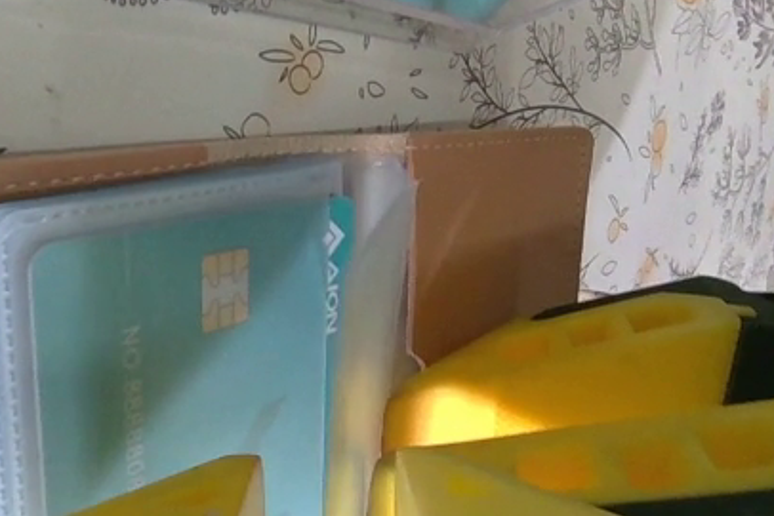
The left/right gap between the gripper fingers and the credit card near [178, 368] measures 2.0 centimetres left.
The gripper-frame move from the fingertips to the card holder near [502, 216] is 3.6 centimetres right, 0.4 centimetres up and 7.0 centimetres forward.
